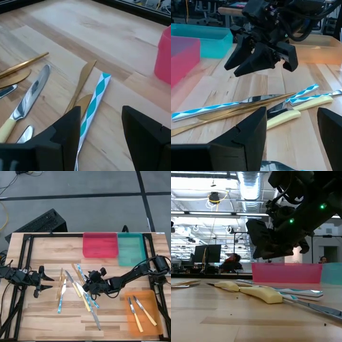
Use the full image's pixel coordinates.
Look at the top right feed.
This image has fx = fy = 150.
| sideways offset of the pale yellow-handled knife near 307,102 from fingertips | right 5 centimeters |
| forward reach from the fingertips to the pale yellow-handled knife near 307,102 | 21 centimeters |
